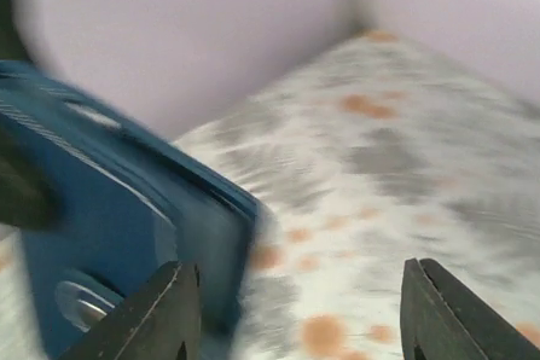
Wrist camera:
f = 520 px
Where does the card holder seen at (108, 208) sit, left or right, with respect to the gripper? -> Left.
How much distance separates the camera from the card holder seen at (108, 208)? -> 11.4 centimeters.
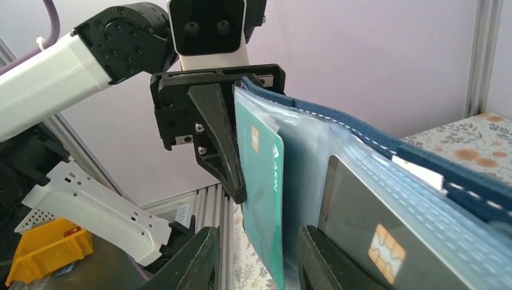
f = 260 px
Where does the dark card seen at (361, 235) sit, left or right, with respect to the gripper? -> Right.
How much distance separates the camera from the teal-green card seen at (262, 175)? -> 11.0 centimeters.
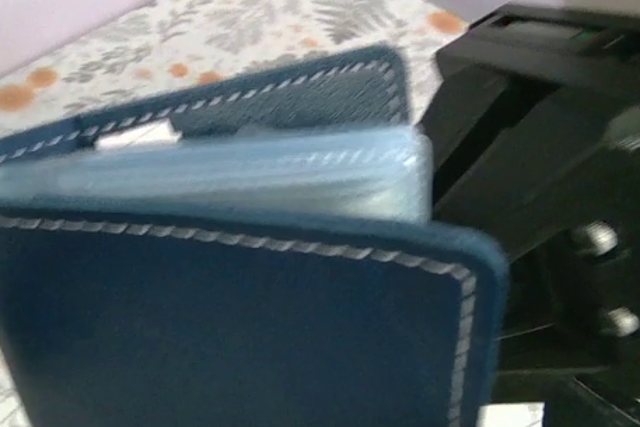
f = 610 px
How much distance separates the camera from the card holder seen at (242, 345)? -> 8.1 centimeters.
